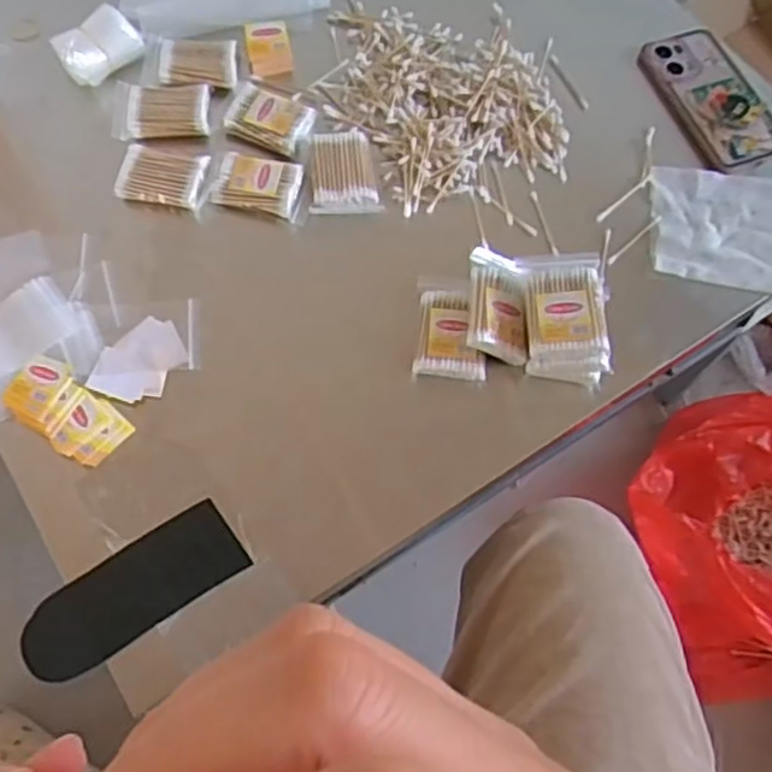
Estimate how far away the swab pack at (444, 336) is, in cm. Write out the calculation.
Endpoints: (444, 281), (444, 378)
Actual span ~ 8.0 cm
Span in the image = 378 - 281 = 97 px
Focal length ~ 790 px
Distance from the camera = focal length * actual span / span in the image = 790 * 8.0 / 97 = 65.2 cm
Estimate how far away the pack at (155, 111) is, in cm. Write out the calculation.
Endpoints: (114, 111), (208, 114)
Actual span ~ 8.8 cm
Span in the image = sqrt((208 - 114)**2 + (114 - 111)**2) = 94 px
Distance from the camera = focal length * actual span / span in the image = 790 * 8.8 / 94 = 74.0 cm
